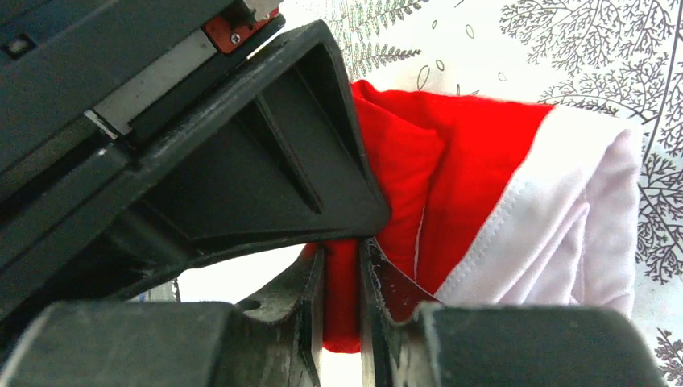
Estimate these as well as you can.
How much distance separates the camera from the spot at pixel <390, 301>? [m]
Approximately 0.077 m.
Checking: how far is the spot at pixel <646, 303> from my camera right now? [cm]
Its depth is about 11.2 cm.
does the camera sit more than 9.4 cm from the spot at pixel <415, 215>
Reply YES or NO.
YES.
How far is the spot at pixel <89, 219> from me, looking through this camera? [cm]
6.2 cm from the camera.
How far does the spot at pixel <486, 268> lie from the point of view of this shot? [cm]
Close to 11.5 cm.
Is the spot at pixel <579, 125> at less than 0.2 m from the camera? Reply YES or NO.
YES.
